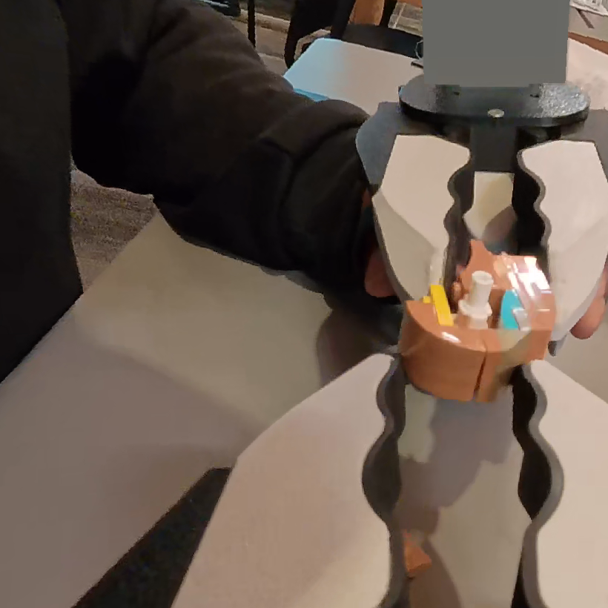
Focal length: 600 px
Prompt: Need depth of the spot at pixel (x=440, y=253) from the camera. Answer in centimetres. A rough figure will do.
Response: 16 centimetres

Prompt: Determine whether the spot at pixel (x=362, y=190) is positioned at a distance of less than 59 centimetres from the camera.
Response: Yes

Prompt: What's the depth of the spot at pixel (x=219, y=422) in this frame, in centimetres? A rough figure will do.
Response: 26 centimetres

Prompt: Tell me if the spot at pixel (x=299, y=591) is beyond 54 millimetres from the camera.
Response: Yes

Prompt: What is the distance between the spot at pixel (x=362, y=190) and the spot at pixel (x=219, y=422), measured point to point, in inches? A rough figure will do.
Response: 5 inches

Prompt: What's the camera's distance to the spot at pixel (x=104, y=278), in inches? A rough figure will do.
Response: 13 inches

